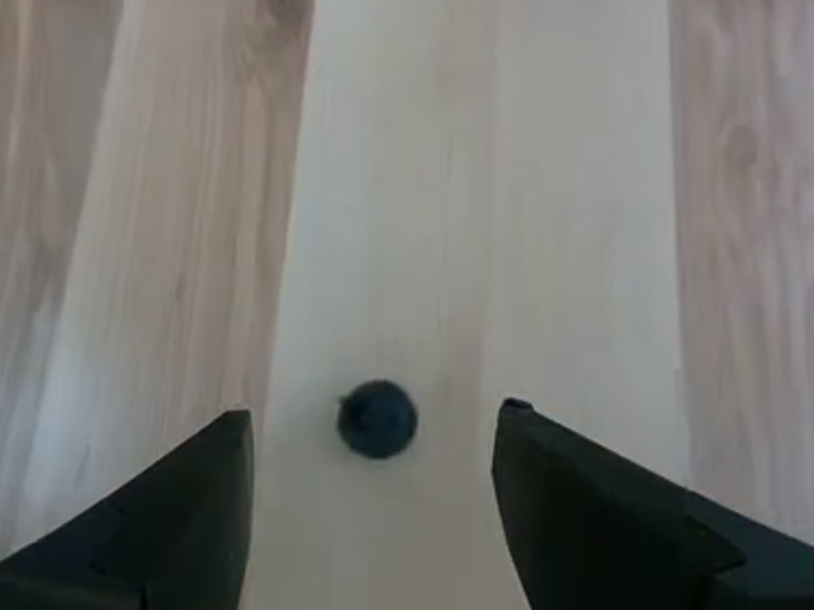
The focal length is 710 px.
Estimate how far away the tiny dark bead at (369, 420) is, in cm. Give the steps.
Physical size ≈ 1.6 cm
Edge pixels: (337, 420), (417, 420)
Size in pixels = 417 - 337 = 80 px
Distance = focal length * physical size / size in pixels = 710 * 1.6 / 80 = 14.2 cm
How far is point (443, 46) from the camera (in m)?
0.165
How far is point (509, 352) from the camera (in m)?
0.150
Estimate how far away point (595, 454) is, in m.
0.086
